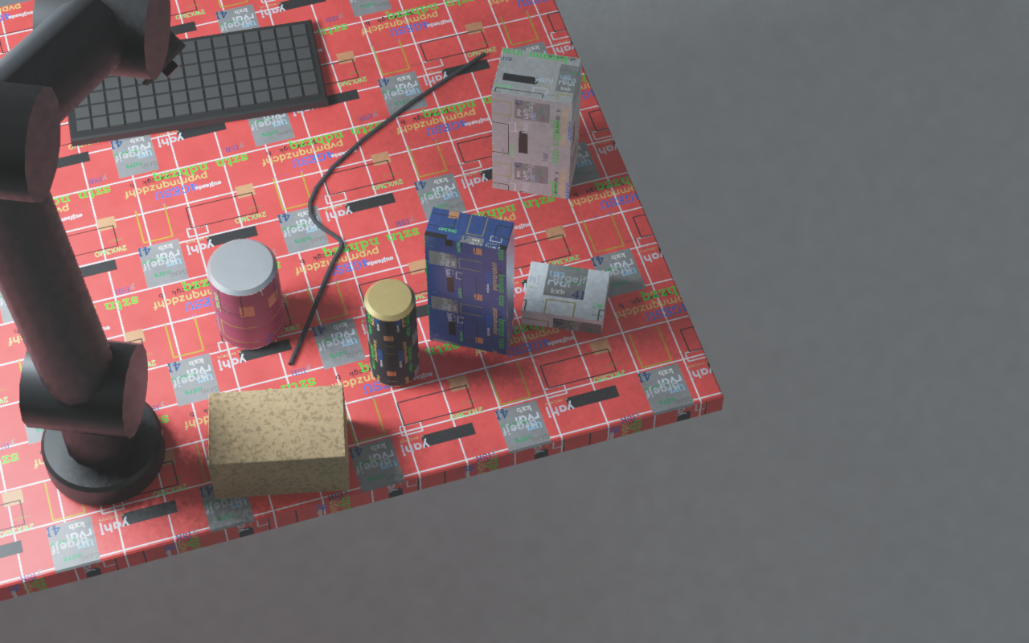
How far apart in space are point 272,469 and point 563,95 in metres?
0.512

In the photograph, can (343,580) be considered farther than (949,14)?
No

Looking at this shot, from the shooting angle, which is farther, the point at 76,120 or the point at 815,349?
the point at 815,349

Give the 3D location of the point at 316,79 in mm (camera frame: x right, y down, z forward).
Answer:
(-234, -285, 2512)

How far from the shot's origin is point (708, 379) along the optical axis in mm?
2296

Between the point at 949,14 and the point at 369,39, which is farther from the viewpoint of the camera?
the point at 949,14

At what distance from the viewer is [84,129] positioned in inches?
97.03

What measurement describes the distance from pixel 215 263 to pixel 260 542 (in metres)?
1.076

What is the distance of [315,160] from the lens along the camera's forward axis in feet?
8.078

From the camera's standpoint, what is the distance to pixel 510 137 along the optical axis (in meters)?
2.356

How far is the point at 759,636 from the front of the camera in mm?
3157

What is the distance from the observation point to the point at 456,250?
217.1 centimetres

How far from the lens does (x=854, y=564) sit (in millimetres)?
3224

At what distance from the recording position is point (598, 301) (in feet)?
7.611

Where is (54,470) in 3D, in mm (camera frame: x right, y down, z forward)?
(-473, 153, 2190)

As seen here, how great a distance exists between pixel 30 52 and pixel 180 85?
0.702m

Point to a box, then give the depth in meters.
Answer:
[470, 280], 2.209 meters

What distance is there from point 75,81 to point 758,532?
1.697 metres
